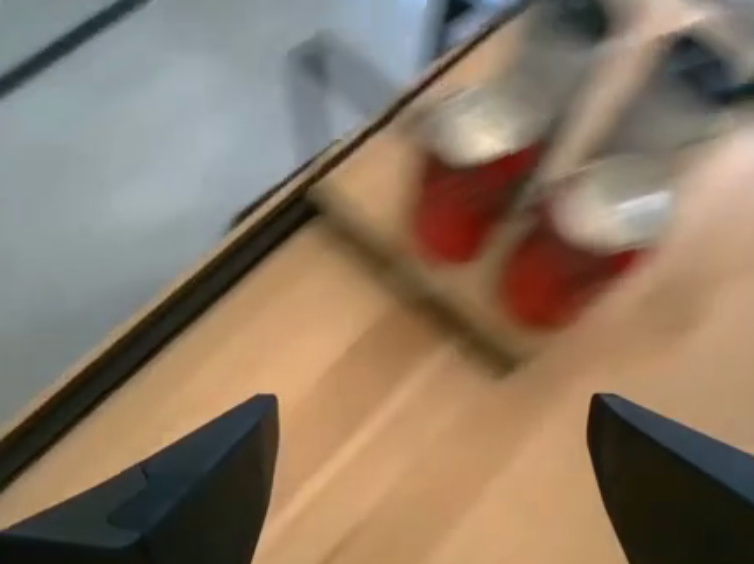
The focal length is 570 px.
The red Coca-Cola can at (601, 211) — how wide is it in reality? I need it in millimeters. 64 mm.
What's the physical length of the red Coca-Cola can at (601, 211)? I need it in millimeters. 126 mm.
